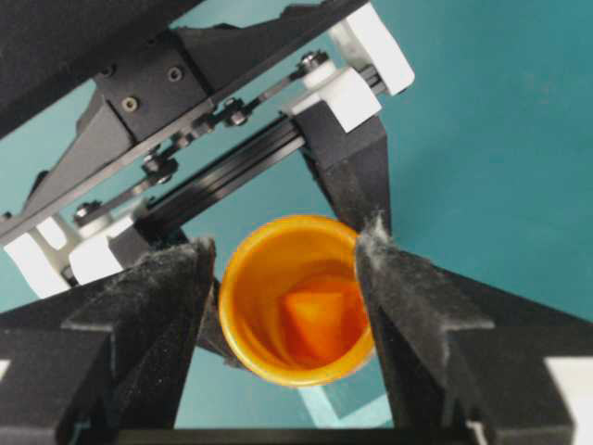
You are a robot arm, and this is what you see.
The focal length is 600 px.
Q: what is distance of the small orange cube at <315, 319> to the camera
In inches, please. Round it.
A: The depth is 7 inches.
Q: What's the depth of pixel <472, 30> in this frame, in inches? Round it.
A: It's about 14 inches away.
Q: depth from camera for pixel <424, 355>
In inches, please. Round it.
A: Roughly 4 inches.
